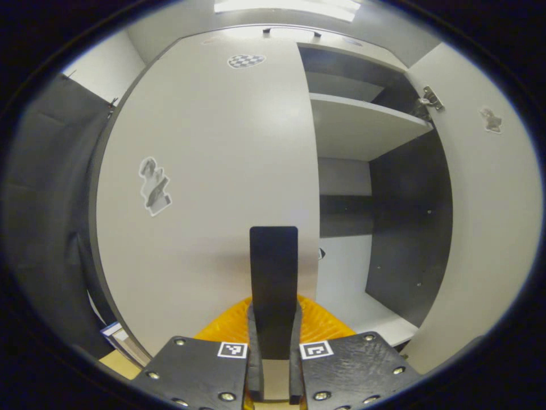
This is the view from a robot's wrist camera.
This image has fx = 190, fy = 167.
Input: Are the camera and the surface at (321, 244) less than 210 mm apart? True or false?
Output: false
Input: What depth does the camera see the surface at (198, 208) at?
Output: Somewhere near 147 mm.
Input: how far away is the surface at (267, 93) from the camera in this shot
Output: 158 mm.
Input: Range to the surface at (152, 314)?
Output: Around 137 mm.
